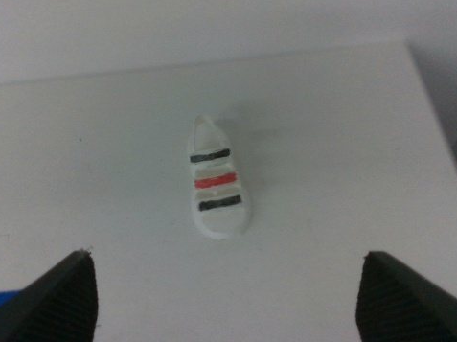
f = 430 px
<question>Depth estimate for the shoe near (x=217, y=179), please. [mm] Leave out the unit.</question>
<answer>431</answer>
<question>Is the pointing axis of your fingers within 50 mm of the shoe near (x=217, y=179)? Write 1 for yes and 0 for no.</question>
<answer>0</answer>
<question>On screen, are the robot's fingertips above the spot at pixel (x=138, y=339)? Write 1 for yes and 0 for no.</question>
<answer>1</answer>
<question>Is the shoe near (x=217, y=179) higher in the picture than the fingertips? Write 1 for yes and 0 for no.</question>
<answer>1</answer>
